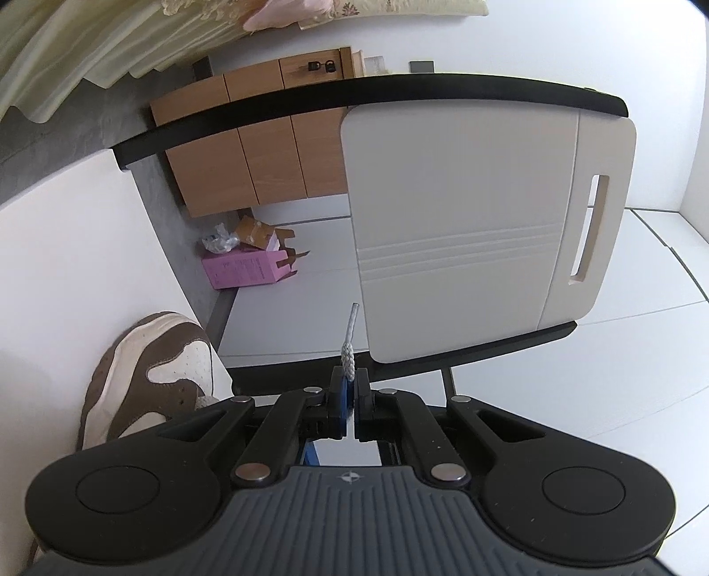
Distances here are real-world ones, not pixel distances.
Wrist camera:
Question: The spot at (148, 297) is how far from the spot at (224, 203)? Roughly is fine.
Answer: 0.74 m.

Question: Let me know the depth of the spot at (464, 60). Roughly is fine.
Answer: 0.96 m.

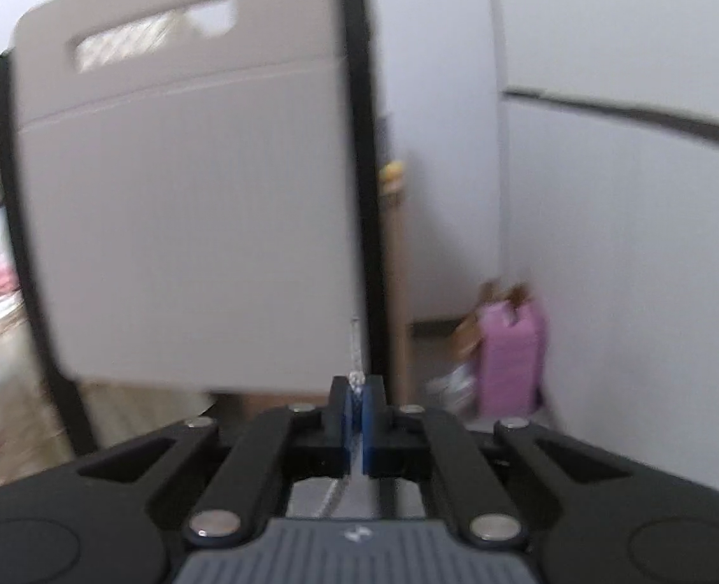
Question: The spot at (526, 178) is how far from the spot at (16, 449)? Roughly is fine.
Answer: 1.19 m.

Question: Let me know the depth of the spot at (16, 449). Roughly is fine.
Answer: 0.49 m.

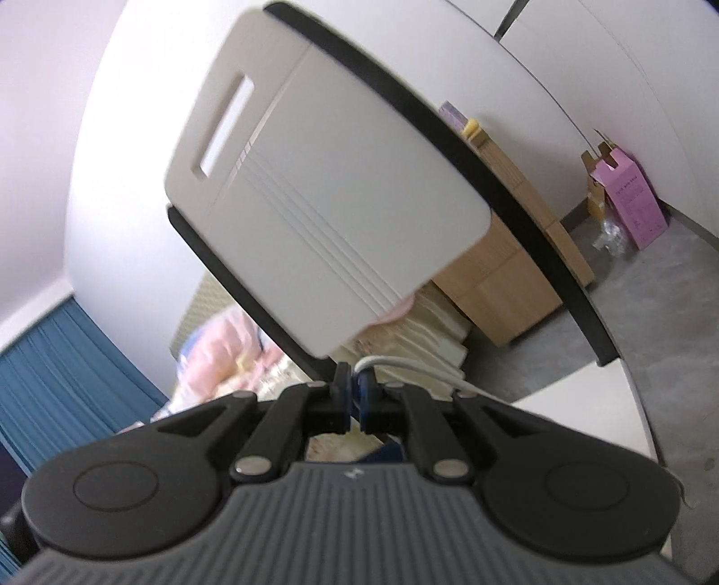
Question: The spot at (339, 38) is how far from the spot at (73, 342)? Roughly is fine.
Answer: 3.65 m.

Question: Let me know the depth of the spot at (503, 353). Roughly is fine.
Answer: 1.06 m.

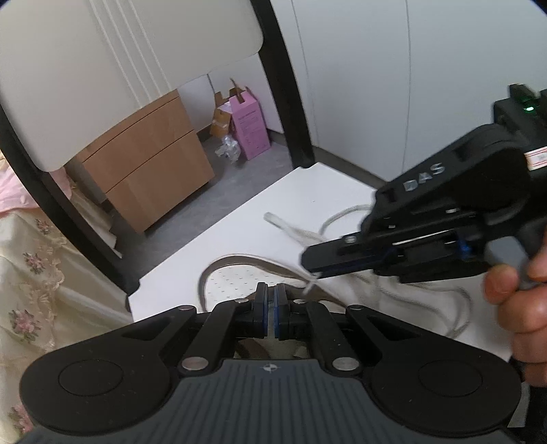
Question: The spot at (417, 47) is how far from the spot at (359, 68)? Roughly is fine.
Answer: 0.19 m.

Question: Let me know the depth of the spot at (313, 177). Roughly is fine.
Answer: 0.36 m.

